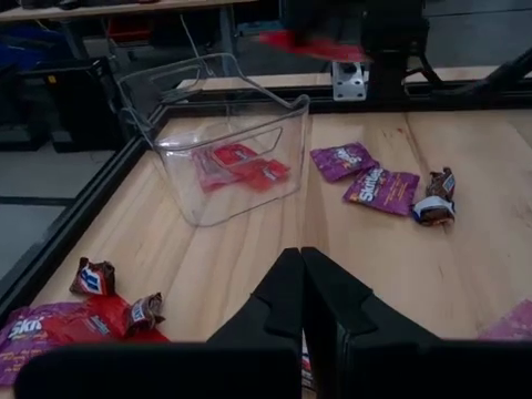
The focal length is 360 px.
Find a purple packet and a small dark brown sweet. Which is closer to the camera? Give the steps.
Purple packet: pixel (384, 188), depth ≈ 40.1 cm
Small dark brown sweet: pixel (95, 282), depth ≈ 32.7 cm
Depths: 32.7 < 40.1
Closer: small dark brown sweet
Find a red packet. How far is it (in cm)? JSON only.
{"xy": [321, 49], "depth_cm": 33.8}
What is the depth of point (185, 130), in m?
0.583
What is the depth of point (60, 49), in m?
2.697
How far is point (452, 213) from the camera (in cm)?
35.4
